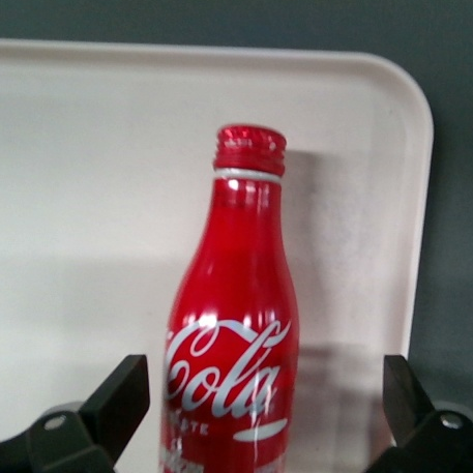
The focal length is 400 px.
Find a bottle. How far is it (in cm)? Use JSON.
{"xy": [234, 330], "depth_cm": 14.0}
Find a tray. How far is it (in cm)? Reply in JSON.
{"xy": [91, 266], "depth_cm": 21.4}
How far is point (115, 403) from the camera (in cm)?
11.4
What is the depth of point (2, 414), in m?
0.215
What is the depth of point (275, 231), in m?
0.164
